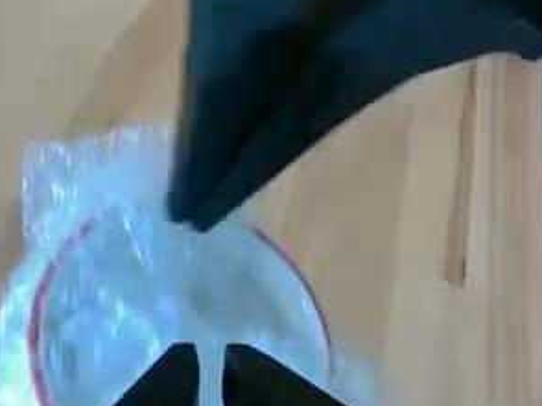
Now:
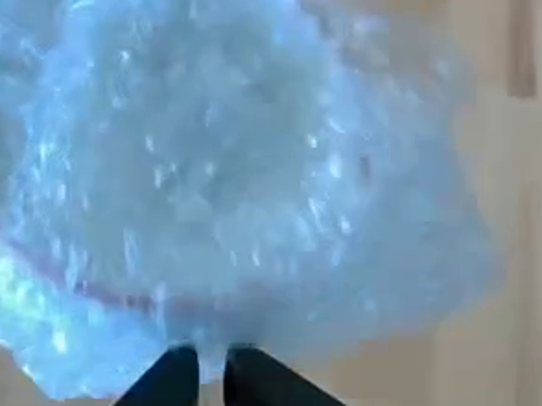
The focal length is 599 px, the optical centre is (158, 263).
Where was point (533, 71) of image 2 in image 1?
[464, 264]
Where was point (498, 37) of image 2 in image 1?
[439, 233]
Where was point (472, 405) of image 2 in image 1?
out of view
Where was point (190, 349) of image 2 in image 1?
on the gripper
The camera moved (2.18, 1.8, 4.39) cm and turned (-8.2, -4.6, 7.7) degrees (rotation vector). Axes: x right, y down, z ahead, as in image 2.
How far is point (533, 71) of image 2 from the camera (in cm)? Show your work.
In image 1: (464, 264)
Lens distortion: too large to triangulate
Depth: about 27.6 cm
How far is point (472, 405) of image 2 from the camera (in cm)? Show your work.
In image 1: out of view, so can't triangulate
Depth: about 21.7 cm
